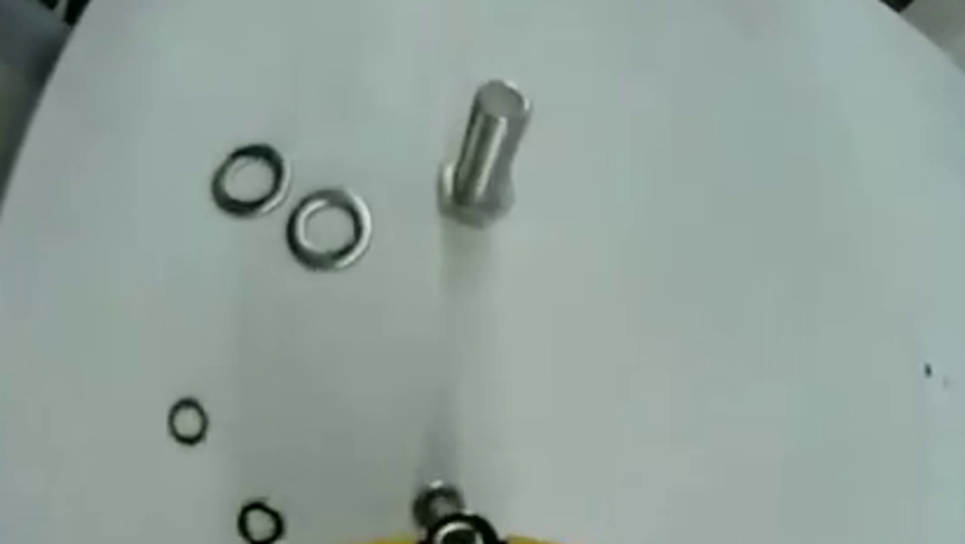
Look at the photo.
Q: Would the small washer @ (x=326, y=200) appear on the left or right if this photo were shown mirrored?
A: Right.
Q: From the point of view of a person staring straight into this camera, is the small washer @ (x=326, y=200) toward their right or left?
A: Right.
